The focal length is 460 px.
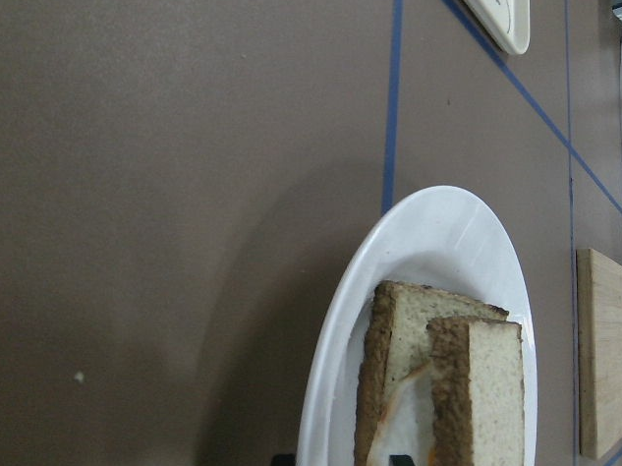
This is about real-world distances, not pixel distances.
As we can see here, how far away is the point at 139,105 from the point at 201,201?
36 millimetres

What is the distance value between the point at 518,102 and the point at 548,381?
26.9 centimetres

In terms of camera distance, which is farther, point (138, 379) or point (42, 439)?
point (138, 379)

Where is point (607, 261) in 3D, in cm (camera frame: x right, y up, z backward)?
(39.9, -3.8, -61.2)

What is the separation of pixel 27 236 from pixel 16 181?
0.047 feet

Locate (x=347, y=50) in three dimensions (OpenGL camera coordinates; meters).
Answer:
(0.018, 0.091, -0.228)

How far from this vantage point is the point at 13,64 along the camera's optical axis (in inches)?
4.68

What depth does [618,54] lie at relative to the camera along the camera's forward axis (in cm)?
90.0

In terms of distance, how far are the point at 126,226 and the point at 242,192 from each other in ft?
0.156

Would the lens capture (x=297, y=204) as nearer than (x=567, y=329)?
Yes

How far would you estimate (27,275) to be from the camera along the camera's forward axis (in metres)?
0.118

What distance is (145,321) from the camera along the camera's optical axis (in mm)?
141

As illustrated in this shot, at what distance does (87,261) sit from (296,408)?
4.05 inches

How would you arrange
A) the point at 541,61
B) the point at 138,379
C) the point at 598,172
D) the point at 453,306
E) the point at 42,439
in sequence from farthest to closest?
the point at 598,172
the point at 541,61
the point at 453,306
the point at 138,379
the point at 42,439

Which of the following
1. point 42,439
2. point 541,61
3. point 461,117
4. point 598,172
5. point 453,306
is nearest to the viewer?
point 42,439

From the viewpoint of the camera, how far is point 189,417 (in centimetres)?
15.0

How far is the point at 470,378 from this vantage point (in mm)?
188

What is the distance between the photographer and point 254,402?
17.1cm

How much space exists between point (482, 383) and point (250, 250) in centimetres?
11.5

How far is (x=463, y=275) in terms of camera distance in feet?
0.809

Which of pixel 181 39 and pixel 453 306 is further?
pixel 453 306

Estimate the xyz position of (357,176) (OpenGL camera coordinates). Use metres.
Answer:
(0.023, 0.028, -0.227)

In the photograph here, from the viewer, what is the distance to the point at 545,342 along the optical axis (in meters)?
0.442
